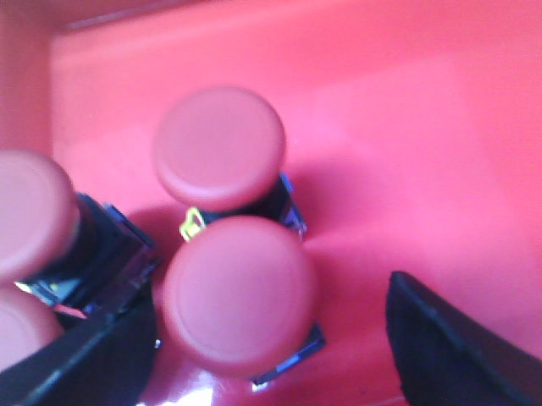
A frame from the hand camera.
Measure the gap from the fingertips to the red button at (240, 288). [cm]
1.9 cm

